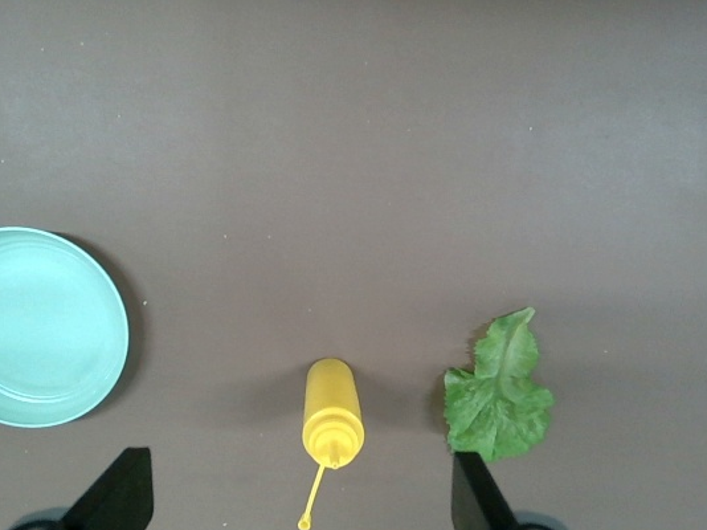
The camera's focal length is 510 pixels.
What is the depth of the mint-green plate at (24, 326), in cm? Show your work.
Real size ≈ 19.7 cm
Edge pixels: (22, 228), (22, 425)
Size in the image = 425 − 228 = 197 px
Distance from the camera = focal length × real size ÷ size in the image = 510 × 19.7 ÷ 197 = 51.0 cm
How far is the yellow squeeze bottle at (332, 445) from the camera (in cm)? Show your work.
Real size ≈ 4.3 cm
Edge pixels: (303, 444), (360, 446)
Size in the image = √((360 − 303)² + (446 − 444)²) = 57 px
Distance from the camera = focal length × real size ÷ size in the image = 510 × 4.3 ÷ 57 = 38.5 cm
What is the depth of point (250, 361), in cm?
52.7
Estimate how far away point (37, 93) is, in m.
0.479
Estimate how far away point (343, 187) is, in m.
0.503
